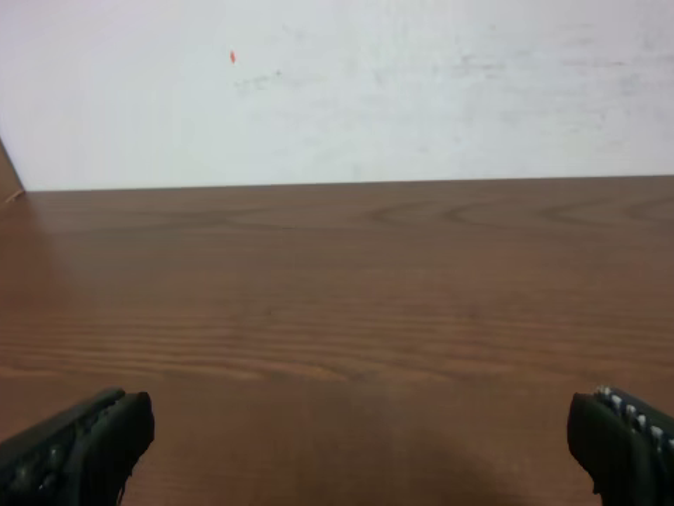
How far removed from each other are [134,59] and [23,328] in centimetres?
34.6

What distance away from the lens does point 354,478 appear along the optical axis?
259 mm

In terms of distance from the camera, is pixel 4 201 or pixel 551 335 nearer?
pixel 551 335

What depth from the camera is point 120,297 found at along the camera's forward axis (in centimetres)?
44.0

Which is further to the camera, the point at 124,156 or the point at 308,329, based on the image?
the point at 124,156

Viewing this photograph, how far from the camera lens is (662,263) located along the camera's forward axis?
1.323 ft

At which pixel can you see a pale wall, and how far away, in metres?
(389, 85), 0.551 metres

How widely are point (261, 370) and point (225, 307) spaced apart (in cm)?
9.1

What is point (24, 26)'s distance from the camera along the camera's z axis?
0.573 metres

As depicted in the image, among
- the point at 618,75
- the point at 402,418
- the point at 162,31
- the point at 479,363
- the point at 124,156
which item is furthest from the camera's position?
the point at 124,156

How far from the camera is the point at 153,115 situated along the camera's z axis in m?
0.608

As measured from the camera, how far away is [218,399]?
0.320 m

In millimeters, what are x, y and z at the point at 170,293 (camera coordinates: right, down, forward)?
(-155, 38, 436)

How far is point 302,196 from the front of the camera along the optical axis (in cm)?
59.8

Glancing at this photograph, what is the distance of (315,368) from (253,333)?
6.8 centimetres

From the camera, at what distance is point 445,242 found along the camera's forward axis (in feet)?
1.542

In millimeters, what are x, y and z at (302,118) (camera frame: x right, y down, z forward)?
(-43, -171, 586)

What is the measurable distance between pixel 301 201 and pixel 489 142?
250mm
